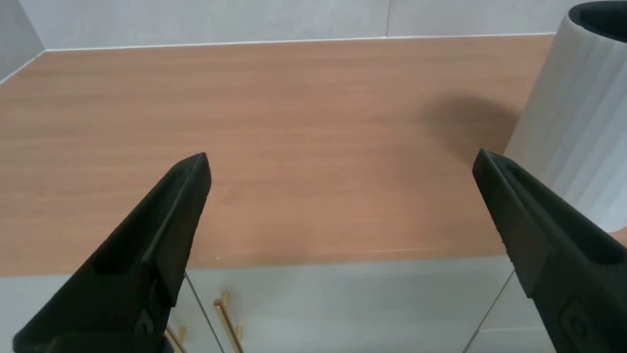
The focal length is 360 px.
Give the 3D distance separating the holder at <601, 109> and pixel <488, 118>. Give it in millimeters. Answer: 255 mm
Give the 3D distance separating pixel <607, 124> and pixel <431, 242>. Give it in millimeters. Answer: 191 mm
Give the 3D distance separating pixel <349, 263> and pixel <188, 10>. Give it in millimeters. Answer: 676 mm
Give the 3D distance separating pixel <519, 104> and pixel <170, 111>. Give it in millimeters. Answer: 587 mm
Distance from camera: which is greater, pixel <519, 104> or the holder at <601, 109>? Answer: pixel <519, 104>
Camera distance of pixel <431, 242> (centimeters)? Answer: 36.9 cm
